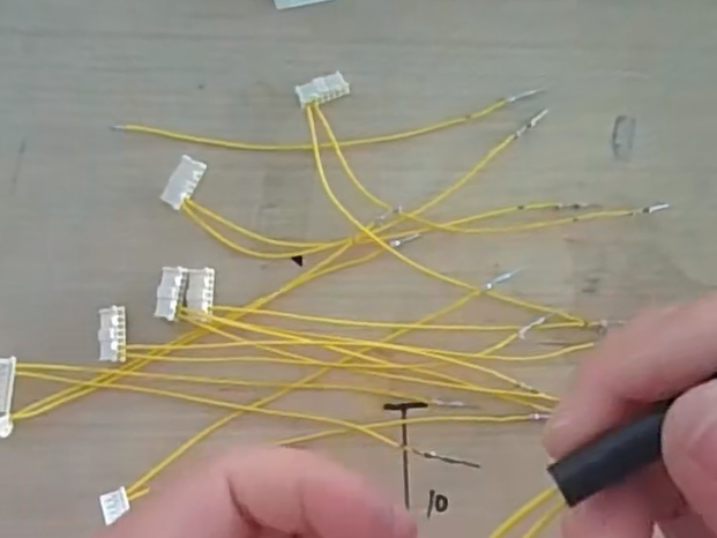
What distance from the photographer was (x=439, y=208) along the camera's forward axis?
0.914ft

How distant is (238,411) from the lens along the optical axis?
26.4 cm

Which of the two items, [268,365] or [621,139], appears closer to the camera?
[268,365]

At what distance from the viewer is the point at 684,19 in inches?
12.01

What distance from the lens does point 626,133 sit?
294 millimetres

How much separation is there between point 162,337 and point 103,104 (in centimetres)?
9.4

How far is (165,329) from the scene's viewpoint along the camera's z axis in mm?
262

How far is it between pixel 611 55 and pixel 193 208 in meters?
0.18

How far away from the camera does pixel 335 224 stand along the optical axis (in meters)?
0.28

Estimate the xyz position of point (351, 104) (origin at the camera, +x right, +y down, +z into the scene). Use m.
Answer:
(-0.003, -0.065, 0.282)

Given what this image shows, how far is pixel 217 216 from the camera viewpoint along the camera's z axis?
0.891 feet

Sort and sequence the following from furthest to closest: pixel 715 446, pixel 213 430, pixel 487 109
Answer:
1. pixel 487 109
2. pixel 213 430
3. pixel 715 446

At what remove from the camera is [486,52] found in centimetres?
29.5

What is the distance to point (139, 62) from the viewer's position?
0.923 ft

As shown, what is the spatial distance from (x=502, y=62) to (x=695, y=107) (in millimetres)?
83

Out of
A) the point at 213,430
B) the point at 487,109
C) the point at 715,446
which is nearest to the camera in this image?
the point at 715,446

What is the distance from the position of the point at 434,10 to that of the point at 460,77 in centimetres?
3.1

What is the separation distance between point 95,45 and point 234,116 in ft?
0.20

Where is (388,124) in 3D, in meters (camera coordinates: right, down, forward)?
(0.012, -0.057, 0.283)

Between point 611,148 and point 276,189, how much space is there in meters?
0.14

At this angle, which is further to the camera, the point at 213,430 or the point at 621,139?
the point at 621,139

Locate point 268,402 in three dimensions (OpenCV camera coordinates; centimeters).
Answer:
(-3.4, 5.0, 26.5)
